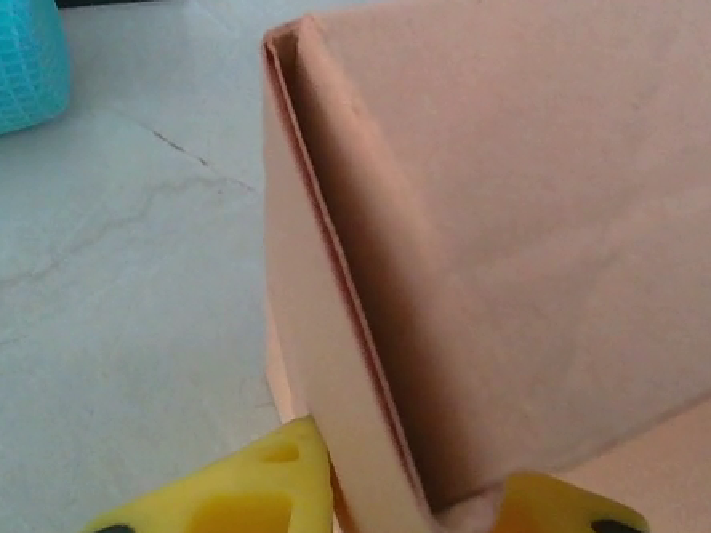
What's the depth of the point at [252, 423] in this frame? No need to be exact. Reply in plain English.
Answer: Close to 134 mm.
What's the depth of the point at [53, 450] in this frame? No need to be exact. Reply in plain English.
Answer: Close to 126 mm.
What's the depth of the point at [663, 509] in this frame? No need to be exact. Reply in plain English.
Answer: Close to 138 mm.
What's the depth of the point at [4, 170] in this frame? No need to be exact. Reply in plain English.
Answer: Close to 151 mm.
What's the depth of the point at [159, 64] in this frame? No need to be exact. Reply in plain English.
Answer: Close to 172 mm.
